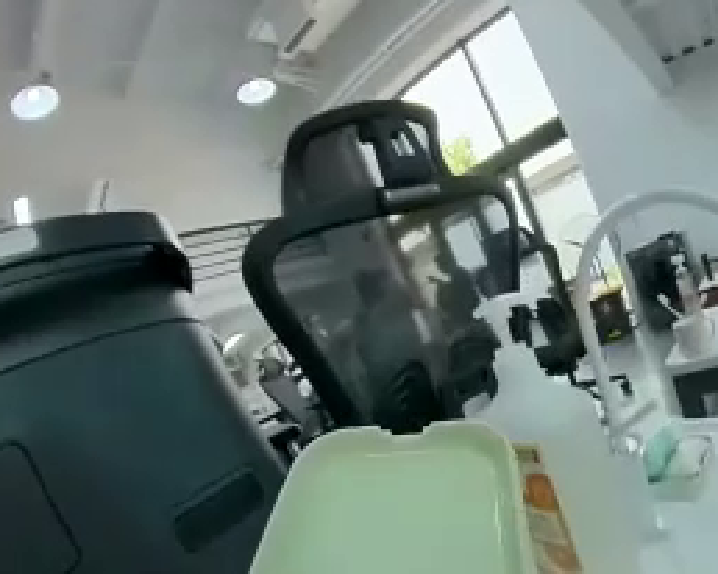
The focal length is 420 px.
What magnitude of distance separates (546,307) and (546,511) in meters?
2.160

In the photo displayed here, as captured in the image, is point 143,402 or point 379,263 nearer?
point 143,402

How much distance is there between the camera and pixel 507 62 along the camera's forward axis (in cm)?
535.5

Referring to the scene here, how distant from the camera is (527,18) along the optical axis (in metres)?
4.772

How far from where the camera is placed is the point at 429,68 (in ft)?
20.455

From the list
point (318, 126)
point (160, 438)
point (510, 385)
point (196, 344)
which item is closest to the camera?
point (510, 385)

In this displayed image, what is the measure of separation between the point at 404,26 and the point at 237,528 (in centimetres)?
631.9

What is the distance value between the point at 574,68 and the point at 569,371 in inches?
154.97

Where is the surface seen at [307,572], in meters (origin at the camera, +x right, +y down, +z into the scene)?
(-0.024, 0.091, 0.125)

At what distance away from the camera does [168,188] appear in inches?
242.83

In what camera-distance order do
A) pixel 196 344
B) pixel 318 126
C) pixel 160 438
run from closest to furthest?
pixel 160 438 < pixel 196 344 < pixel 318 126

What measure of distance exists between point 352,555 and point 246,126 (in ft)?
25.038

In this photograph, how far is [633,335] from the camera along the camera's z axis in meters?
3.991

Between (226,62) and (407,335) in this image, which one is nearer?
(407,335)

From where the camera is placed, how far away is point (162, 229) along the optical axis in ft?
1.686

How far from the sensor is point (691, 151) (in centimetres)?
364.3

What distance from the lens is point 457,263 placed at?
77.1 cm

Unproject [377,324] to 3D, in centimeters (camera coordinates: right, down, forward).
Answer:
(2.8, 6.0, 71.3)

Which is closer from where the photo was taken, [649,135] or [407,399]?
[407,399]

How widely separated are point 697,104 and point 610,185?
132.0cm

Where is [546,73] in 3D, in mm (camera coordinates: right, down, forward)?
(1990, -2658, 4692)

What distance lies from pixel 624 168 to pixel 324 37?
14.626 feet

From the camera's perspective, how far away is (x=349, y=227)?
689 mm
